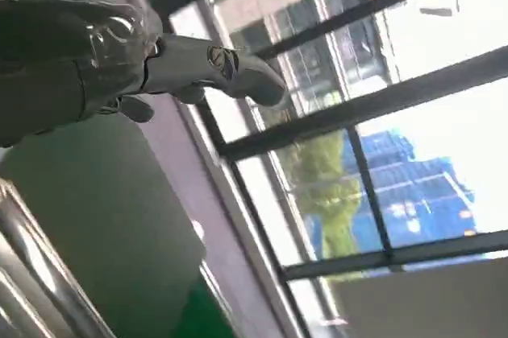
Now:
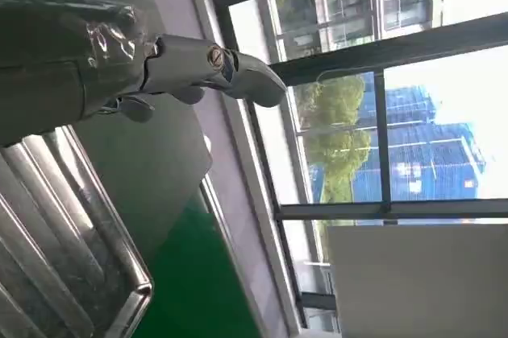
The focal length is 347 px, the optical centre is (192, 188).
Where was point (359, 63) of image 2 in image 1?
[333, 121]
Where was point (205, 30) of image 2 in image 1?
[183, 110]
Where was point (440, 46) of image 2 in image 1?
[402, 96]
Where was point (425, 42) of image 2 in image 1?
[387, 95]
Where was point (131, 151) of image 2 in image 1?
[122, 259]
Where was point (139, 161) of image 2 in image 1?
[131, 266]
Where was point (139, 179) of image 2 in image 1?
[133, 285]
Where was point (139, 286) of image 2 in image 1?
out of view
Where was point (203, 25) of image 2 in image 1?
[181, 106]
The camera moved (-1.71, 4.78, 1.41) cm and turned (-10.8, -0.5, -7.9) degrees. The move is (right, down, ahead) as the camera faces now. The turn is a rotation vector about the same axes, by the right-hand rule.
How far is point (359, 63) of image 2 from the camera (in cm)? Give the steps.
In image 1: (333, 121)
Lens distortion: small
With the camera's turn undone = (333, 121) rotated by (10.8, 0.5, 7.9) degrees = (357, 72)
Shift in y = 72 - 63 = 9 px, too small to triangulate
Depth: about 207.5 cm
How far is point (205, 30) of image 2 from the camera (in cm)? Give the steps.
In image 1: (183, 110)
Lens distortion: small
With the camera's turn undone = (183, 110) rotated by (10.8, 0.5, 7.9) degrees = (202, 37)
Shift in y = 37 - 30 = 7 px, too small to triangulate
Depth: about 210.2 cm
